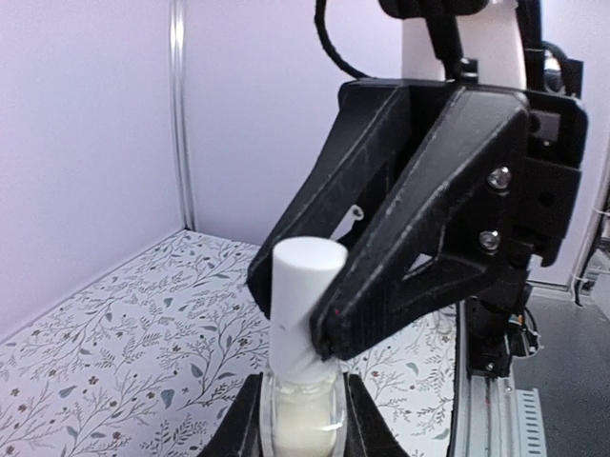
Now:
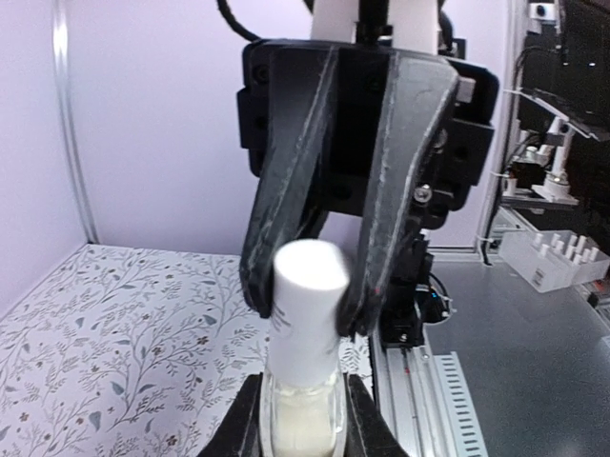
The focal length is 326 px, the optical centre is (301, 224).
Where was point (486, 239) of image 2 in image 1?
[580, 279]
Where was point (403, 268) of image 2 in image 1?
[500, 295]
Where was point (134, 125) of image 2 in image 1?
[247, 121]
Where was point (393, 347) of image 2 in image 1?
[478, 375]
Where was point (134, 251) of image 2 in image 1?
[232, 244]
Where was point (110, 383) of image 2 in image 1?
[189, 364]
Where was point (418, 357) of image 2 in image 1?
[501, 388]
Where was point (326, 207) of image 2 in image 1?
moved
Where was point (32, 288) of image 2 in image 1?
[123, 262]
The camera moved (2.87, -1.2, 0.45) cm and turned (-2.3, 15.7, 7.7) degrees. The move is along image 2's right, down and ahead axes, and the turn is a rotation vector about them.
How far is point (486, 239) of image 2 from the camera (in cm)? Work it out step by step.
Match in image 1: (580, 279)
Lens distortion: too large to triangulate
Depth by eye ≈ 68.3 cm
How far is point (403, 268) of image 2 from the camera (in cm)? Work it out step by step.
Match in image 1: (500, 295)
Lens distortion: too large to triangulate
Depth by eye ≈ 45.6 cm
